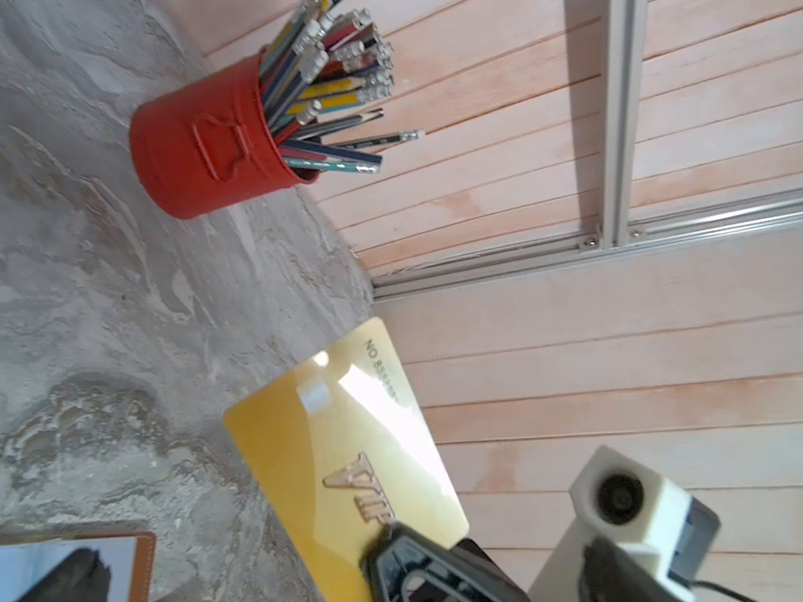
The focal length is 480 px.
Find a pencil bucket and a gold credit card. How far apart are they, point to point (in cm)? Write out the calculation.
Pencil bucket: pixel (207, 159), depth ~ 33.8 cm
Gold credit card: pixel (332, 434), depth ~ 15.4 cm
Gap in the image plane ~ 15.8 cm
Depth gap = 33.8 - 15.4 = 18.4 cm
Total distance = sqrt(gap in the image plane**2 + depth gap**2) = sqrt(15.8**2 + 18.4**2) = 24.3 cm
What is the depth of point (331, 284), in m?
0.663
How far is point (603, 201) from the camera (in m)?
0.634
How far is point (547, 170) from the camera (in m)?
0.651
